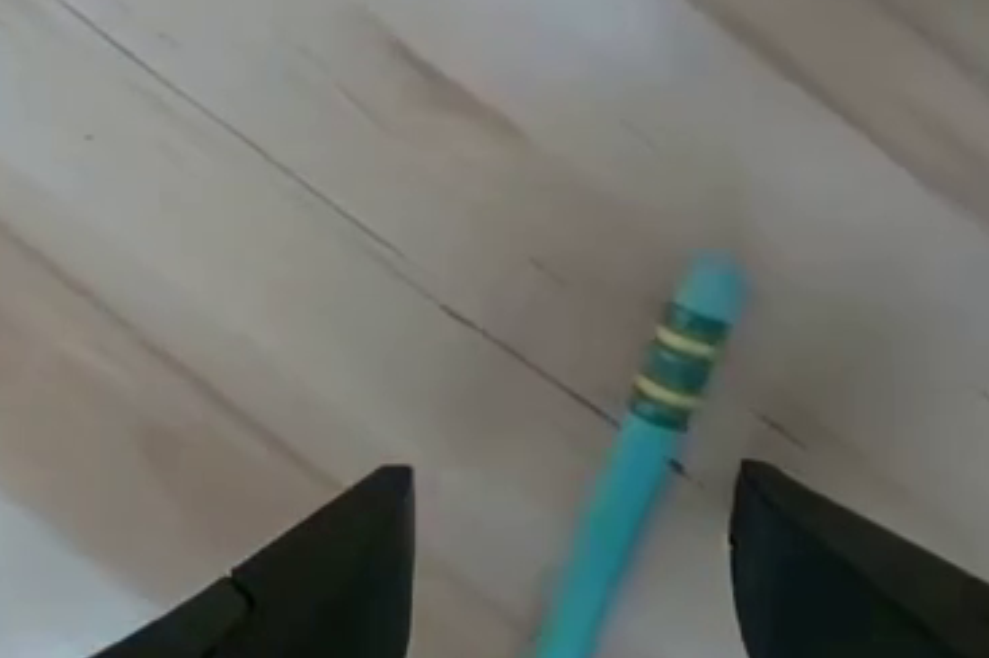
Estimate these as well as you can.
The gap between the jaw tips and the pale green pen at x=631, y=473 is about 0.008 m.
